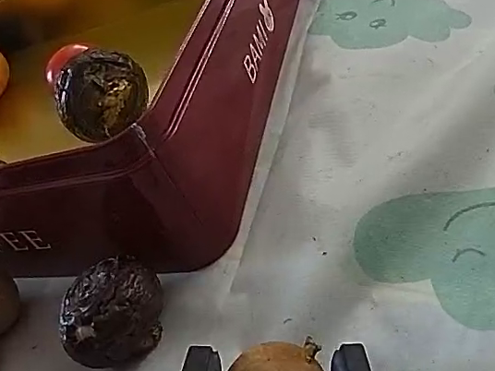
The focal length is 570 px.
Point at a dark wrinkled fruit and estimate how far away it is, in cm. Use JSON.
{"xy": [112, 303], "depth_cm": 13.6}
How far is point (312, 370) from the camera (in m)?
0.112
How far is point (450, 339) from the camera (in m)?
0.125
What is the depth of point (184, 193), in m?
0.149
